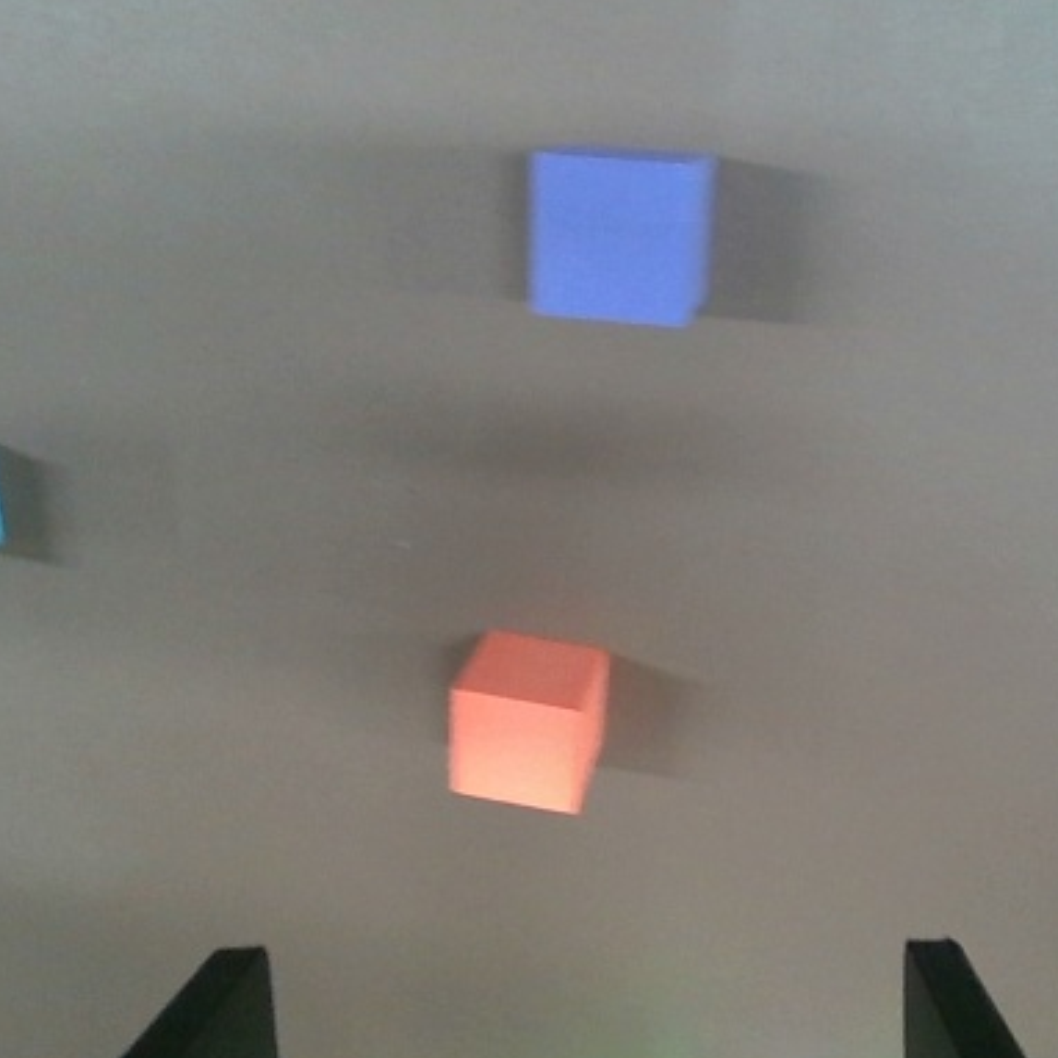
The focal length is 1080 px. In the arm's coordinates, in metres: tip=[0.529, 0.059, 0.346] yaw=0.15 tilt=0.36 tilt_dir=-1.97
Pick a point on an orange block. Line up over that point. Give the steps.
Orange block: at (527, 699)
Going straight down, the gripper lands at: (781, 387)
Gap right in the image ~ -0.109 m
Gap up in the image ~ -0.139 m
Image right, in the arm's axes = (cos(yaw), sin(yaw)) = (cos(0.15), sin(0.15)) = (0.989, 0.149)
Image up, in the arm's axes = (-sin(yaw), cos(yaw)) = (-0.149, 0.989)
Move = gap right * image right + gap up * image up = -0.109 * (0.989, 0.149) + (-0.139) * (-0.149, 0.989) = (-0.087, -0.154) m
New position = tip + move = (0.529, 0.059) + (-0.087, -0.154) = (0.442, -0.095) m
Distance to move = sqrt((-0.087)**2 + (-0.154)**2) = 0.177 m
Lined up before moving (within 0.02 m)? 0.177 >= 0.02, so no
